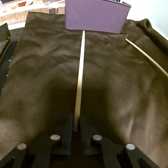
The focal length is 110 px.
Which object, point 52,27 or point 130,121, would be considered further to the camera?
point 52,27

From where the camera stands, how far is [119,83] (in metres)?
0.174

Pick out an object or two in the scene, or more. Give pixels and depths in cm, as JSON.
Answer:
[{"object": "utensil holder", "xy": [96, 16], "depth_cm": 25.3}, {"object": "cloth", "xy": [43, 67], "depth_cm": 16.9}]

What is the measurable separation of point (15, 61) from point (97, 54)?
6.35 inches

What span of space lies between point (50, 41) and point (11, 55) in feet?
0.294

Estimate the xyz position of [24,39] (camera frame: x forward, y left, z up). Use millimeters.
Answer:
(207, 134, 106)

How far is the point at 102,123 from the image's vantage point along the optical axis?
0.128m

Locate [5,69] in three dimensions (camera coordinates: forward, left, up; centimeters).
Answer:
(16.0, 14.3, 2.8)

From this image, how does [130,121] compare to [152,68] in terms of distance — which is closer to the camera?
[130,121]

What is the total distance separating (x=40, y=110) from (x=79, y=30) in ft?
0.780

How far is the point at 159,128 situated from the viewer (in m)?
0.129

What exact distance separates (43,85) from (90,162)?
119mm

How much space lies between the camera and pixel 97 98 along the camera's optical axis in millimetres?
151

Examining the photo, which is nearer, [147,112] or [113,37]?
[147,112]

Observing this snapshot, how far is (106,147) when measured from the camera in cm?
6.6

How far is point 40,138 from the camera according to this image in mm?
103

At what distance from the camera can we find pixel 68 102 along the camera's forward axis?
14.0cm

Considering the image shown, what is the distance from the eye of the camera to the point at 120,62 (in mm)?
210
